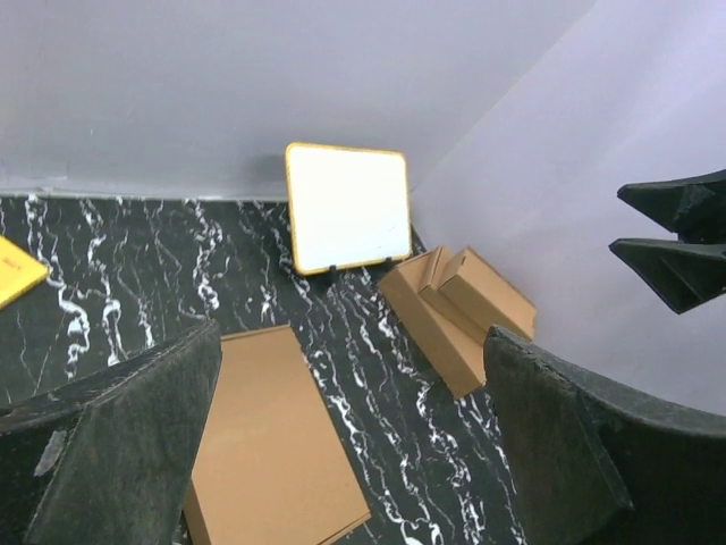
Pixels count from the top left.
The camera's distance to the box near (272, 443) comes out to 19.9 in.
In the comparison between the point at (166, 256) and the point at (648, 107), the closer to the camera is the point at (166, 256).
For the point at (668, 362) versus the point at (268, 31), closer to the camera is the point at (268, 31).
